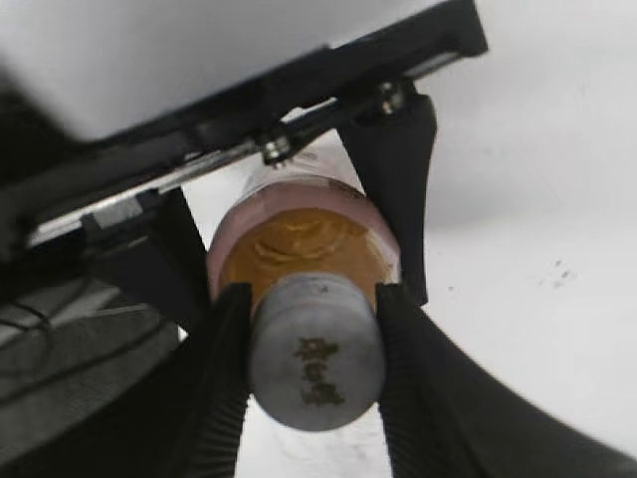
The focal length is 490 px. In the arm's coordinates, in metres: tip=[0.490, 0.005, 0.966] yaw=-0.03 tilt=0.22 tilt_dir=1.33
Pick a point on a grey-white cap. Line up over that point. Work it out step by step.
Grey-white cap: pixel (318, 352)
Spot straight below the gripper: (316, 322)
Gap right in the image ≈ -0.001 m
Gap up in the image ≈ 0.003 m
Image right, in the arm's axes = (cos(yaw), sin(yaw)) = (cos(-0.03), sin(-0.03)) = (1.000, -0.030)
Image up, in the arm's axes = (-sin(yaw), cos(yaw)) = (0.030, 1.000)
Move = gap right × image right + gap up × image up = -0.001 × (1.000, -0.030) + 0.003 × (0.030, 1.000) = (-0.001, 0.003) m
New position = tip + move = (0.490, 0.005) + (-0.001, 0.003) = (0.489, 0.008) m
Distance to move = √((-0.001)² + 0.003²) = 0.003 m
Lined up to begin with (within 0.02 m)? 0.003 < 0.02, so yes
